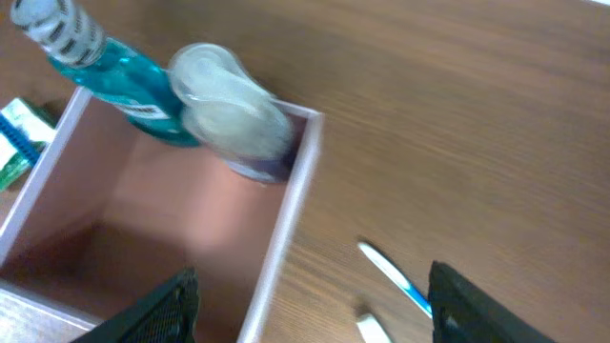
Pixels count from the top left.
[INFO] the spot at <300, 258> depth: 0.295 m
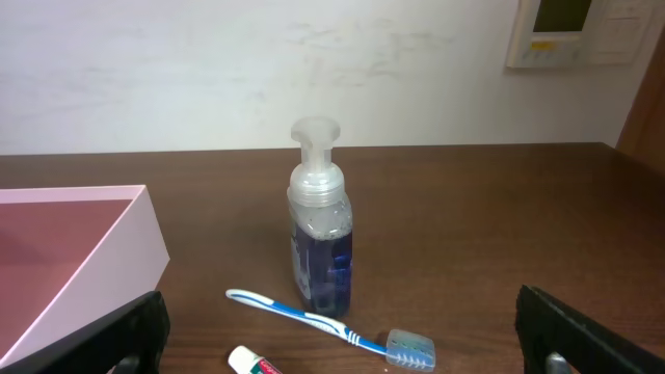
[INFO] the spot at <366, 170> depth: 0.547 m
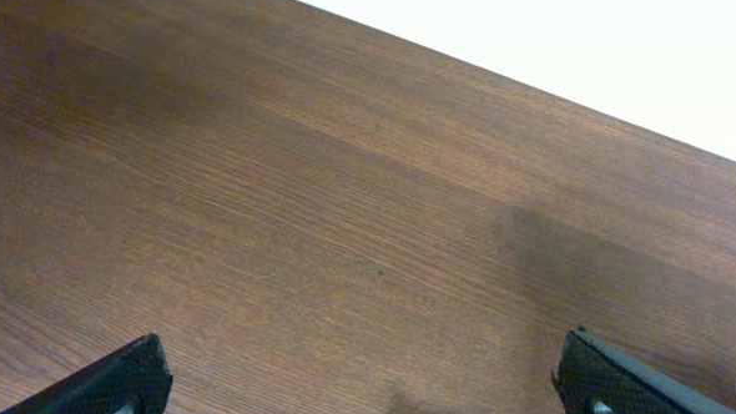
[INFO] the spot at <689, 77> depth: 0.379 m
